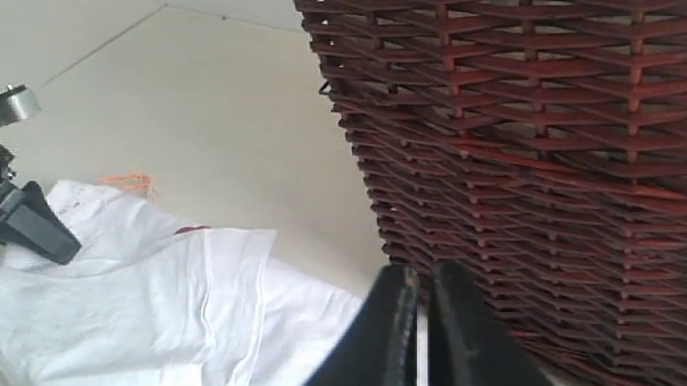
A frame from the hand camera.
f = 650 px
How close are the fingertips to the wicker basket at (622, 147), distance-wise? Round it. Tell me briefly. 18cm.
